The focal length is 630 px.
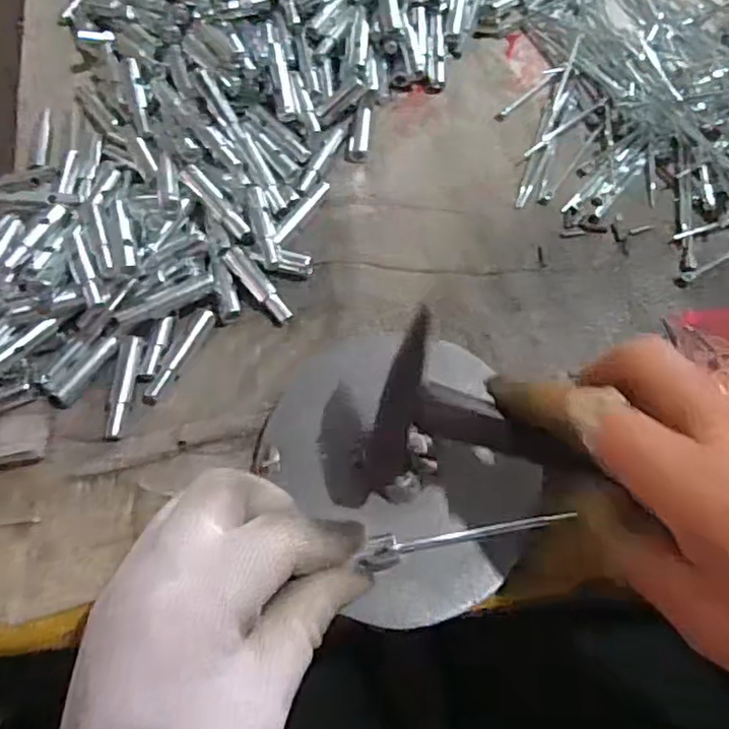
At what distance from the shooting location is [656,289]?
13.42 inches

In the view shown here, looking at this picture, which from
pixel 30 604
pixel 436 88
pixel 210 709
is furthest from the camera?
pixel 436 88

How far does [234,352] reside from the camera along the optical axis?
340mm

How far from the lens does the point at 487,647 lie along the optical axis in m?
0.503

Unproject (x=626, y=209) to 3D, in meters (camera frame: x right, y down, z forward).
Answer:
(0.156, -0.094, 0.357)

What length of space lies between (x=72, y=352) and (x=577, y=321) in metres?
0.266

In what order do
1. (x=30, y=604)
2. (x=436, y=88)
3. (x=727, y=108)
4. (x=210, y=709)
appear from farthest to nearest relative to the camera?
(x=436, y=88) → (x=727, y=108) → (x=30, y=604) → (x=210, y=709)

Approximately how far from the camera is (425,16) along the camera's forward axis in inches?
15.60

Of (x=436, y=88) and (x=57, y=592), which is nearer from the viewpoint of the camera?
(x=57, y=592)

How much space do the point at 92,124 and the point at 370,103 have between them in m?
0.181

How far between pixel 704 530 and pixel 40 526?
27.4 cm

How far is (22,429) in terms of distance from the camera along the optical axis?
1.087 ft

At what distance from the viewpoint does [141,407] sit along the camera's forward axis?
0.330m

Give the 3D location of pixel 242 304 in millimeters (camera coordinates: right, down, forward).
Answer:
(-66, -37, 346)

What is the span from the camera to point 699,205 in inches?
14.06

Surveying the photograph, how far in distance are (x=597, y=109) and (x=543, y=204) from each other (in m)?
0.084

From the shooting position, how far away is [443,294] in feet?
1.125

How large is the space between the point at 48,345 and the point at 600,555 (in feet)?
0.915

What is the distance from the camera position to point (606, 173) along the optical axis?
0.366 metres

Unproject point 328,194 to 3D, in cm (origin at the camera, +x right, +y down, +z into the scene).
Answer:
(-2.1, -10.6, 36.9)

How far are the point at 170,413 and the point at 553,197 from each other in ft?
0.807

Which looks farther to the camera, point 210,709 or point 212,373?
point 212,373
